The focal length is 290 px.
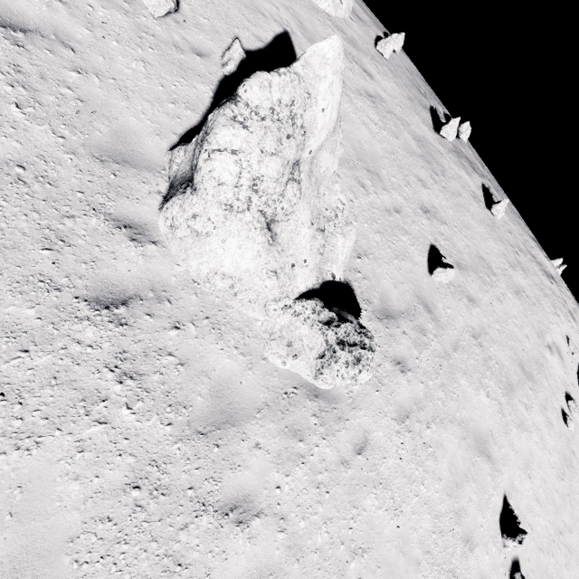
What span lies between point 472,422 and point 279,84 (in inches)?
343

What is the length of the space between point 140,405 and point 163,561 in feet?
5.69

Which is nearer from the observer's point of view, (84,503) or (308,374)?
(84,503)

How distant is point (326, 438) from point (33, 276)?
4799 mm

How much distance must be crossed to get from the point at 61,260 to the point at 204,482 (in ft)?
10.9

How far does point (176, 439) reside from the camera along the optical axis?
3.71 metres

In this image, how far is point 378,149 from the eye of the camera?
849 cm

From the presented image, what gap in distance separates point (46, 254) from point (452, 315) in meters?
9.11

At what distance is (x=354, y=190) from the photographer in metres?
7.34

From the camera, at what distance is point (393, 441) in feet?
19.2

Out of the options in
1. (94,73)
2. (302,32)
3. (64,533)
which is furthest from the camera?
(302,32)

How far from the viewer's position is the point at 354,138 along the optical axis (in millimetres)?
7973

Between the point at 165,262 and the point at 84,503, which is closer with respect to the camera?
the point at 84,503

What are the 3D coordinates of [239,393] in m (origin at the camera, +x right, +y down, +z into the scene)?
(-0.76, 1.56, 4.36)

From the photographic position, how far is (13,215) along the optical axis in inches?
135

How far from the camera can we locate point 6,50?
12.8 ft

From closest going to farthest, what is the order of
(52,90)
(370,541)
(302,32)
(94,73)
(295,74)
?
(295,74)
(52,90)
(94,73)
(370,541)
(302,32)

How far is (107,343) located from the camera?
3.58m

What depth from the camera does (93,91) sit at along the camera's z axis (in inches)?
173

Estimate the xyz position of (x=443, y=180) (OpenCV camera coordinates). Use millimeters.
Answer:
(5520, -3901, 10359)

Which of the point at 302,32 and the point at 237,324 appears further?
the point at 302,32

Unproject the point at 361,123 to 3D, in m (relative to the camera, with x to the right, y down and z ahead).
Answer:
(2.08, -4.81, 8.38)

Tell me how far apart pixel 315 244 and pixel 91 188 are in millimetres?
3485
